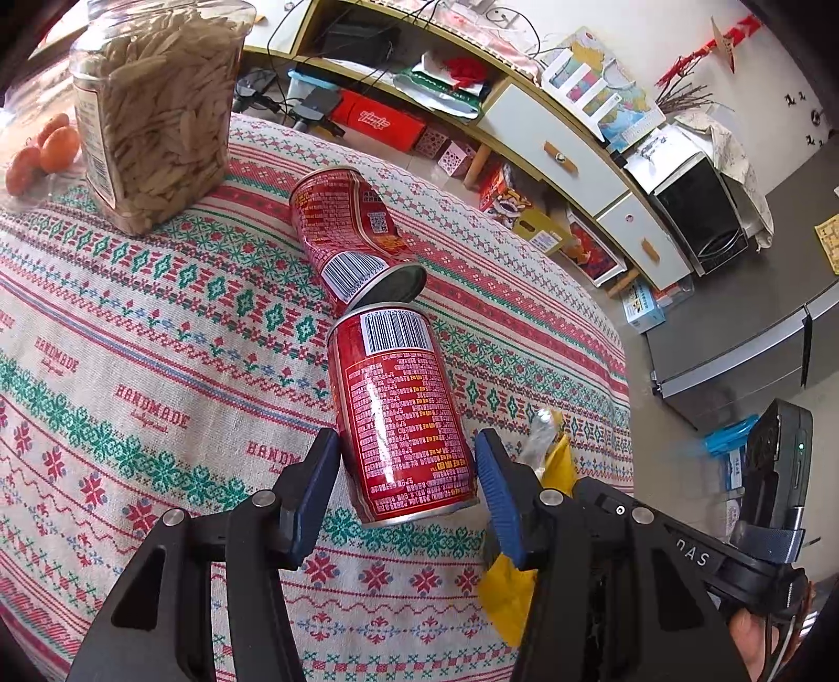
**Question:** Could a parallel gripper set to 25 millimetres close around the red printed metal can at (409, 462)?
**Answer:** no

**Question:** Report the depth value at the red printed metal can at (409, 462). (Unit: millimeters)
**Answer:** 94

